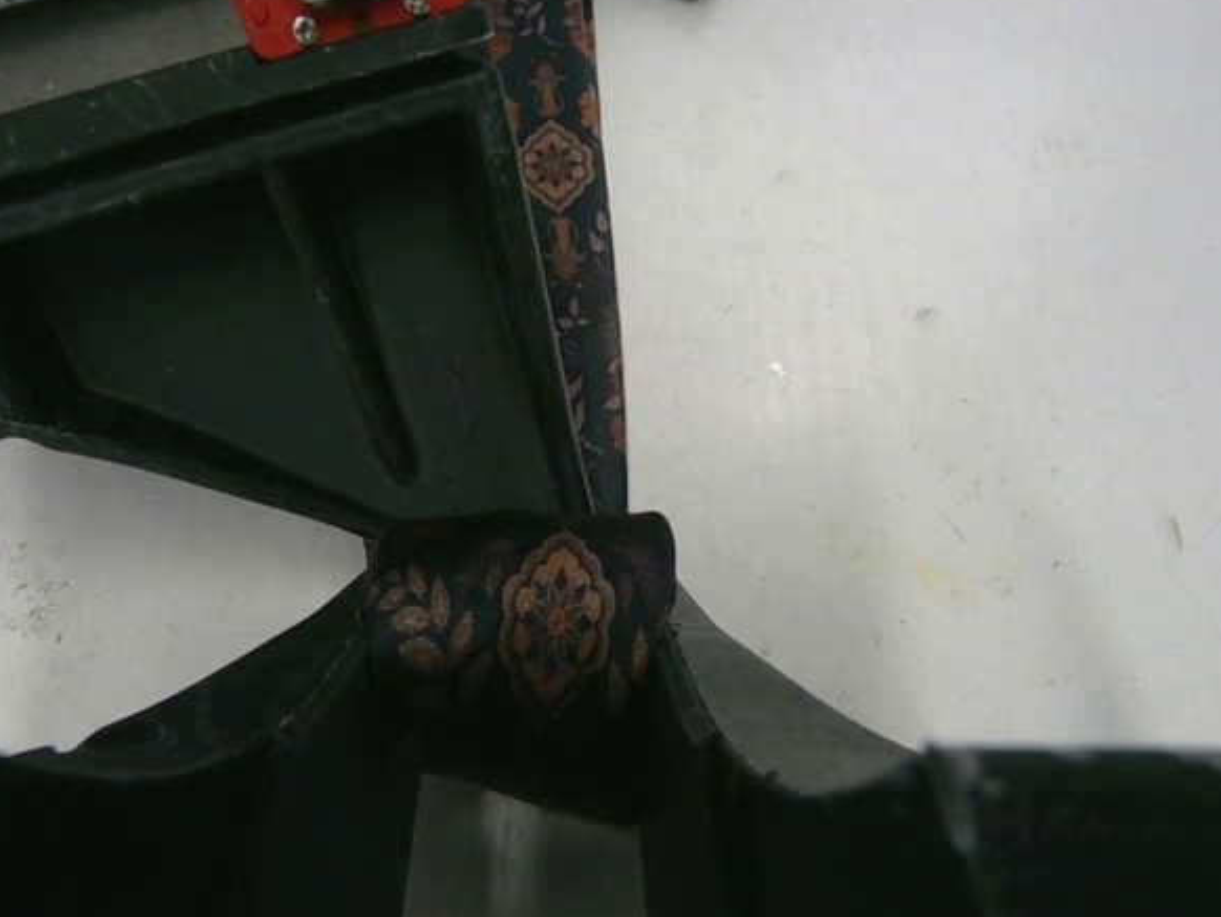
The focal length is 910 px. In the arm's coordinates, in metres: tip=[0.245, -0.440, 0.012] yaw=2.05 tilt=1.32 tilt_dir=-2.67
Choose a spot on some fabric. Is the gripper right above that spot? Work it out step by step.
Fabric: at (580, 250)
Spot straight below the gripper: (528, 569)
Error right in the image ≈ 0.008 m
Error up in the image ≈ 0.053 m
Image right, in the arm's axes = (cos(yaw), sin(yaw)) = (cos(2.05), sin(2.05)) = (-0.461, 0.887)
Image up, in the arm's axes = (-sin(yaw), cos(yaw)) = (-0.887, -0.461)
Move = error right · image right + error up · image up = 0.008 · (-0.461, 0.887) + 0.053 · (-0.887, -0.461) = (-0.051, -0.017) m
Goal = tip + move = (0.245, -0.440) + (-0.051, -0.017) = (0.194, -0.457) m
Distance to move = √((-0.051)² + (-0.017)²) = 0.054 m
Lined up (within 0.02 m)? 0.054 ≥ 0.02, so no
